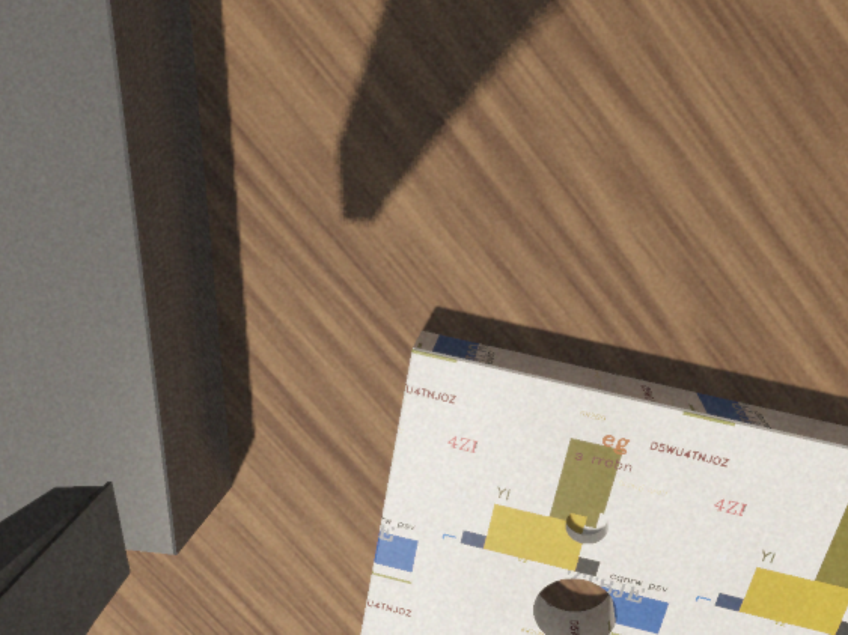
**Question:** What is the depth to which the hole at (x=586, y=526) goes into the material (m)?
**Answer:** 0.003

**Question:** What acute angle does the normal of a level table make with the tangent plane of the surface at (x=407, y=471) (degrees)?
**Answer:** 90

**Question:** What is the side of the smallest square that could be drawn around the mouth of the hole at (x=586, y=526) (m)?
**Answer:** 0.010

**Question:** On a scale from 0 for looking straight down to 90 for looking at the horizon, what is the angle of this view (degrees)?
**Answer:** 22

